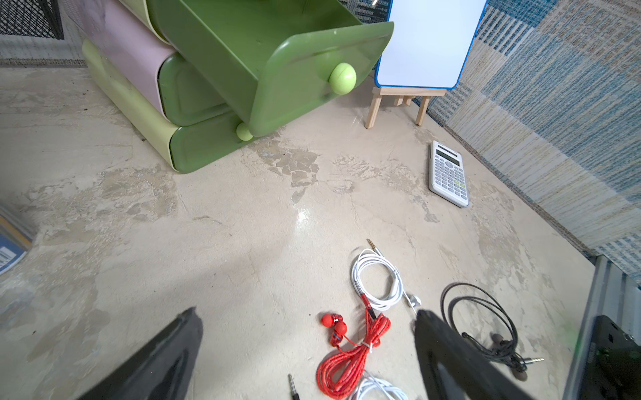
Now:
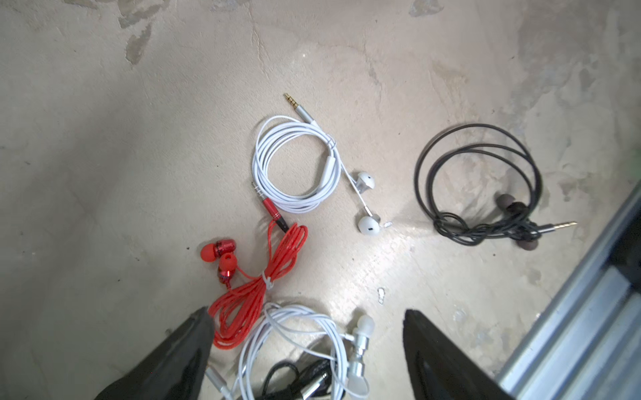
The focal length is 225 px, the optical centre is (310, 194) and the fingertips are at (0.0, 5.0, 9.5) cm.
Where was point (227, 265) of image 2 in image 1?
[341, 331]
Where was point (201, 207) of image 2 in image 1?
[320, 289]
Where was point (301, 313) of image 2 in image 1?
[384, 385]
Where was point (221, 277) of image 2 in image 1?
[335, 338]
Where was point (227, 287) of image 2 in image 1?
[337, 348]
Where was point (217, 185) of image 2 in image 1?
[330, 278]
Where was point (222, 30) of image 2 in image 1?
[337, 201]
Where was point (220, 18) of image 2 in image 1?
[336, 195]
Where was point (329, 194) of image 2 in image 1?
[395, 303]
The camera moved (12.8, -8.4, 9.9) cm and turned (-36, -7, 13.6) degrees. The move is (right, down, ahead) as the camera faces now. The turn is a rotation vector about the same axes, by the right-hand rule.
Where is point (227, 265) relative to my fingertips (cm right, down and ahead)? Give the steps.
Match in image 1: (341, 331)
Lens distortion: small
Corrected for the turn = (341, 331) rotated by (36, 7, -13.6) degrees = (376, 165)
Parallax in x = 376 - 227 = 149 px
Pixels from centre = 376 - 310 = 66 px
Depth = (focal length * move right - pixels from centre * move ahead) / parallax = (225 * 12.8 - 66 * 9.9) / 149 = (2880 - 653.4) / 149 = 2226.6 / 149 = 14.9 cm
Right of the camera ≈ -5.5 cm
Down from the camera ≈ 4.5 cm
Offset = (right, down, depth) - fingertips = (-5.5, 4.5, 14.9) - (0.0, 5.0, 9.5) = (-5.5, -0.5, 5.4) cm
Between the fingers? no
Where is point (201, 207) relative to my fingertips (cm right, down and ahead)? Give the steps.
Match in image 1: (320, 289)
Lens distortion: small
Corrected for the turn = (320, 289) rotated by (36, 7, -13.6) degrees = (352, 135)
Parallax in x = 352 - 201 = 151 px
Pixels from centre = 352 - 310 = 42 px
Depth = (focal length * move right - pixels from centre * move ahead) / parallax = (225 * 12.8 - 42 * 9.9) / 151 = (2880 - 415.8) / 151 = 2464.2 / 151 = 16.3 cm
Right of the camera = (x - centre x) * depth / focal length = (201 - 310) * 16.3 / 225 = -7.9 cm
Down from the camera = (y - centre y) * depth / focal length = (207 - 194) * 16.3 / 225 = 0.9 cm
Offset = (right, down, depth) - fingertips = (-7.9, 0.9, 16.3) - (0.0, 5.0, 9.5) = (-7.9, -4.1, 6.8) cm
Between the fingers? no
